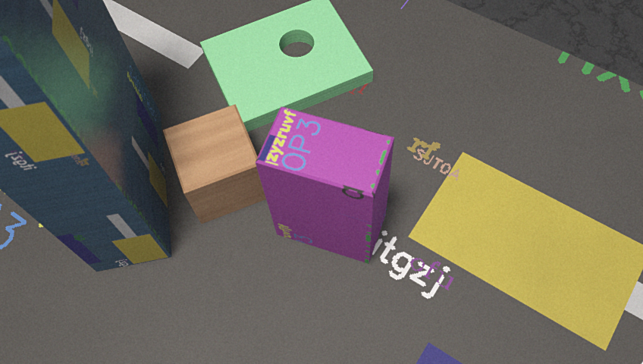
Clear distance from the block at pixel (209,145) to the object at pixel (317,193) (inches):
0.3 inches
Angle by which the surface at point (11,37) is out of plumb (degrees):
0 deg
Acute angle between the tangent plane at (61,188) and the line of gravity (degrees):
0 deg
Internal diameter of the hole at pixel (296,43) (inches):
0.6 inches
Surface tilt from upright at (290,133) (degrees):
90 deg
